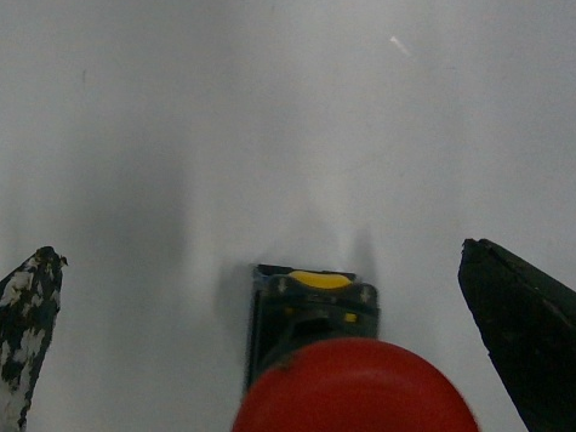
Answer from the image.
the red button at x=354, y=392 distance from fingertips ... 1.5 inches.
